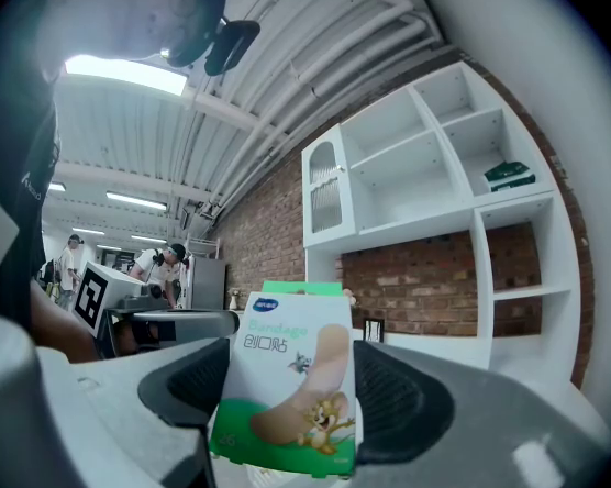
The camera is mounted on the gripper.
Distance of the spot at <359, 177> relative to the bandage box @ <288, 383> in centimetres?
Looks like 88.0 centimetres.

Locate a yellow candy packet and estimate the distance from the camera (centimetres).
This photo doesn't show any yellow candy packet.

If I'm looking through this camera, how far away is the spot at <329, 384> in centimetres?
It's roughly 6.8 centimetres from the lens.

